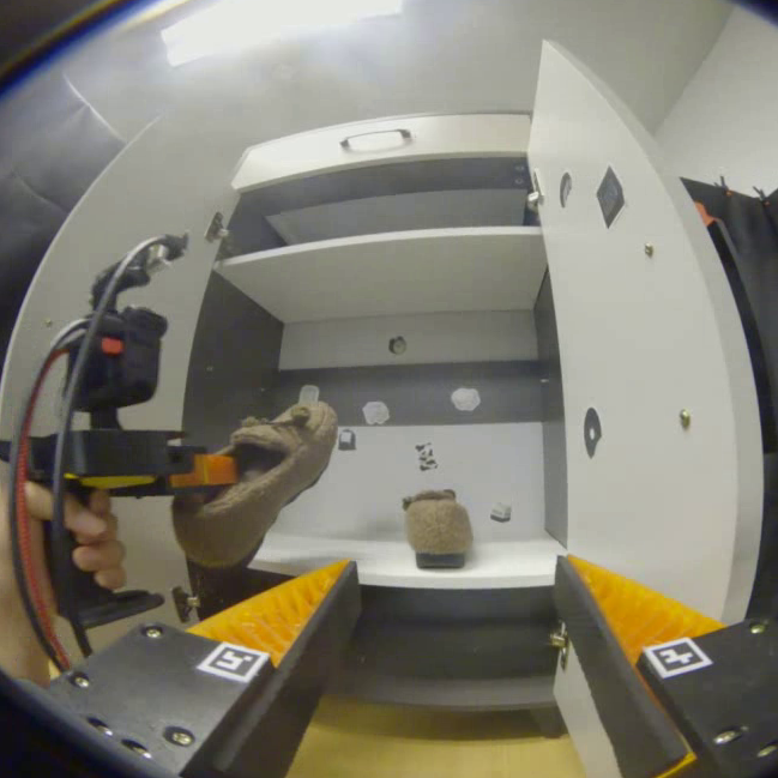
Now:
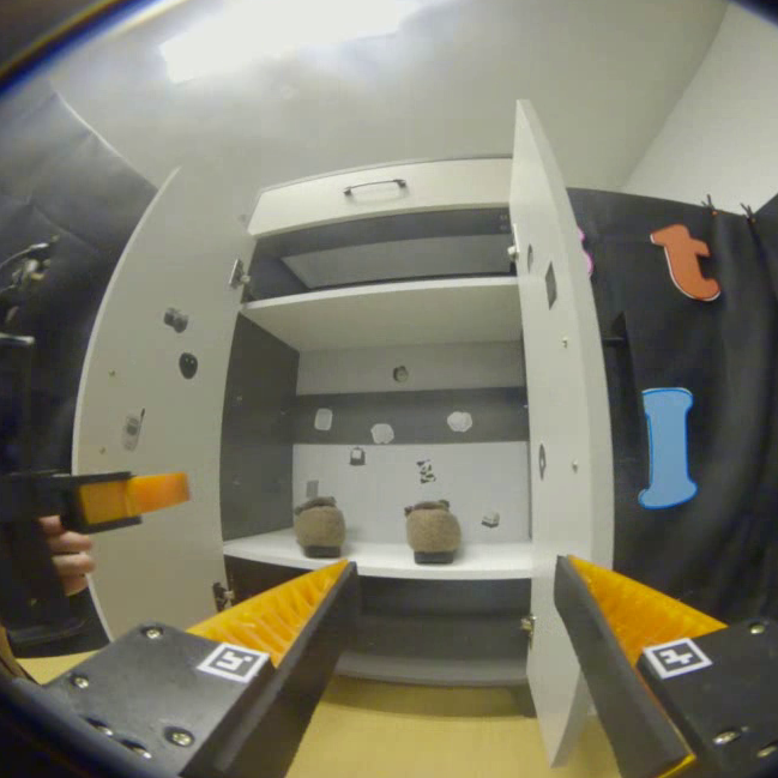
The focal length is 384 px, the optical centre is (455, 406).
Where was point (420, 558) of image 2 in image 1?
[423, 561]
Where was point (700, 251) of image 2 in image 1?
[717, 228]
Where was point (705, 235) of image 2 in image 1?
[721, 215]
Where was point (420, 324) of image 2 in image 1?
[422, 285]
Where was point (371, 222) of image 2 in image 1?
[369, 172]
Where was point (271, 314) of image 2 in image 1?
[251, 272]
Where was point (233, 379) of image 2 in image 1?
[201, 344]
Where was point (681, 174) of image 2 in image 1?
[688, 158]
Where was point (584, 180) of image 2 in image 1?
hidden
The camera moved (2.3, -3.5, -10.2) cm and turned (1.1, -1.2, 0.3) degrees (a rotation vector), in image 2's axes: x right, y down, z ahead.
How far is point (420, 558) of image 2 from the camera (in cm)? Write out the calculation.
Same point in image 1: (423, 561)
Lens distortion: too large to triangulate
Estimated depth ≈ 48.6 cm
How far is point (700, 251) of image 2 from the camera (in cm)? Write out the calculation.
Same point in image 1: (717, 228)
Lens distortion: too large to triangulate
Estimated depth ≈ 87.8 cm
